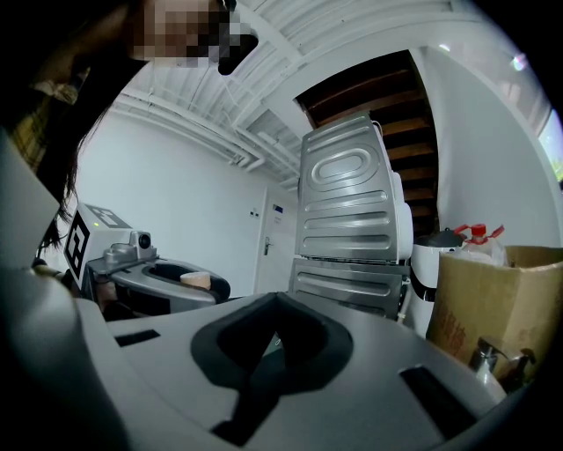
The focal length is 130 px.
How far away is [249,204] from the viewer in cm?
212.9

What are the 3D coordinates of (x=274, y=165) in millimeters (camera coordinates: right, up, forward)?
(-101, 1143, 2268)

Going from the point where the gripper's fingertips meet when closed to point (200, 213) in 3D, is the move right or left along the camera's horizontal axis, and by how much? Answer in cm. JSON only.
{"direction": "left", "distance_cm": 102.5}

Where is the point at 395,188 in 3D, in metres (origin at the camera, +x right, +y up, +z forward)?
(0.513, 0.175, 0.469)

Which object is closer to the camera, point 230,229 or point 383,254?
point 383,254

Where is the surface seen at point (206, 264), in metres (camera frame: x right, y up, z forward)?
(-0.964, -0.476, 1.595)

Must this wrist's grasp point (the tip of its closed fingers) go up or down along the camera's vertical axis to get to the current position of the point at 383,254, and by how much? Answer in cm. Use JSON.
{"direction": "down", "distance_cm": 3.9}

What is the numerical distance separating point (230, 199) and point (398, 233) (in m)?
1.957

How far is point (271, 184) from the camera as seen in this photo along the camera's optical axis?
8.174 ft

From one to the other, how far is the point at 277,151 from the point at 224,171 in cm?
83.8

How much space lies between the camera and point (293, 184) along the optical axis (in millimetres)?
2624

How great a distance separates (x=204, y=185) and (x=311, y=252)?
1696mm

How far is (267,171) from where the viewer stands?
243.4 cm

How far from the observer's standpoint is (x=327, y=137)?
0.666m

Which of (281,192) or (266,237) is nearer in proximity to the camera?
(266,237)

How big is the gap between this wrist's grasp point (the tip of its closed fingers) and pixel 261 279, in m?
2.270

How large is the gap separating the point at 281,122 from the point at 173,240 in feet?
6.574

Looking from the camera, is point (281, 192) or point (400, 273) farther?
point (281, 192)

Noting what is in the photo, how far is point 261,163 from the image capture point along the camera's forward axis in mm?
1901

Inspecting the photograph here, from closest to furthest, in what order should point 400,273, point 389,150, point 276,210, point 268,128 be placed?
point 400,273 → point 389,150 → point 268,128 → point 276,210

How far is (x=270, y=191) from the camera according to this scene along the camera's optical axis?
8.098 ft

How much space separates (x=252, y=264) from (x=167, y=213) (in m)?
1.419

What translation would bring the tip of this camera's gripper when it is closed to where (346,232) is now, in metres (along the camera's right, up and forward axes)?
(0.283, 0.034, 0.413)

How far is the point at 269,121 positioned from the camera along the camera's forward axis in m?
1.474

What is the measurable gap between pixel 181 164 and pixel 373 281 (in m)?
2.139

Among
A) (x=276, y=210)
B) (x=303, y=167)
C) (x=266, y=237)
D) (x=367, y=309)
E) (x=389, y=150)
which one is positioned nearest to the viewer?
(x=367, y=309)

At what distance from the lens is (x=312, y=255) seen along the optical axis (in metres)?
0.605
